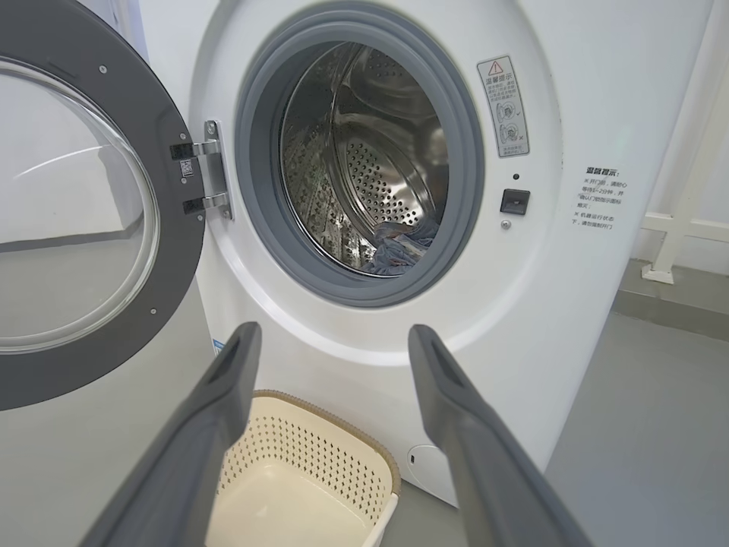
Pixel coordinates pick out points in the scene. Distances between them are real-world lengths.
### Distance between pixel <363, 140> and pixel <604, 114> please
420 mm

### Please determine how far apart pixel <95, 336> and pixel <620, 430> are.
843 mm

### camera distance: pixel <273, 509> less than pixel <620, 430>? (Y/N)
Y

### Distance from camera: which is greater, pixel <498, 227> or pixel <257, 178>?
pixel <257, 178>

### Can you tell how far pixel <95, 336> is from the camera?
440 mm

